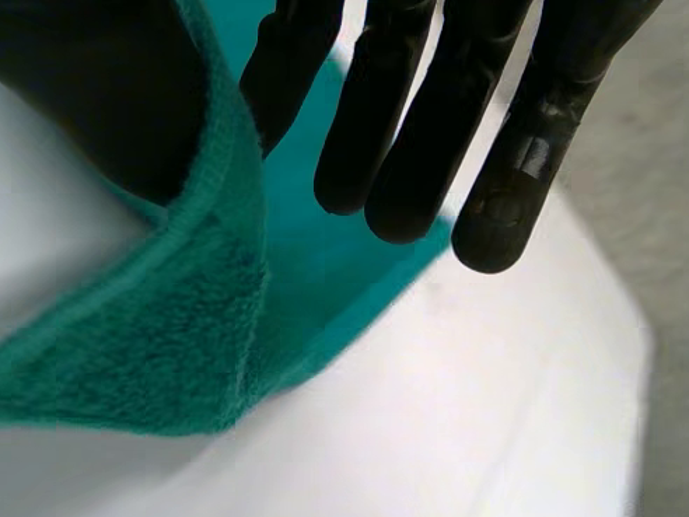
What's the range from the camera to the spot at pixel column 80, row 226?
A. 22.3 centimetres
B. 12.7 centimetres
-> A
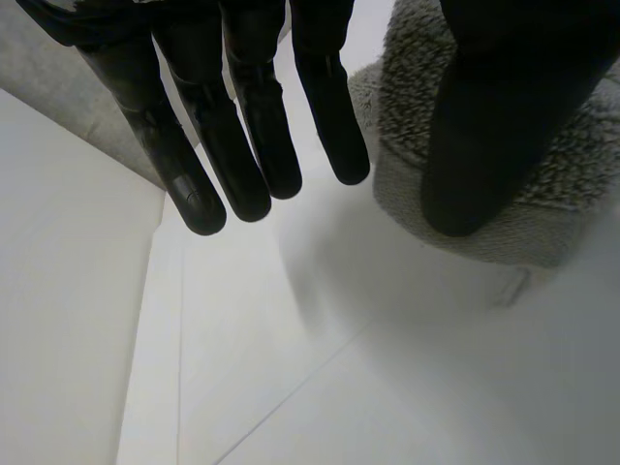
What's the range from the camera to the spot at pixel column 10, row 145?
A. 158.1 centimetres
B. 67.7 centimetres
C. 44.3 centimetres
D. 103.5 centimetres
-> C
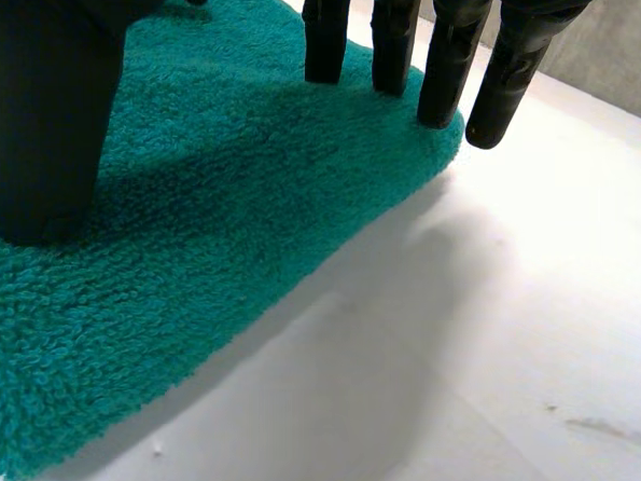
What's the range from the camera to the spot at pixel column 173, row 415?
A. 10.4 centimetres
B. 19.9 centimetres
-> A
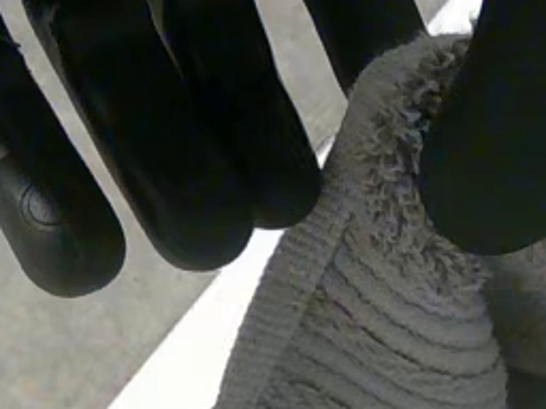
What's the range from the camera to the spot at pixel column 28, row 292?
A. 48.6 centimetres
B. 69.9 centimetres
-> B
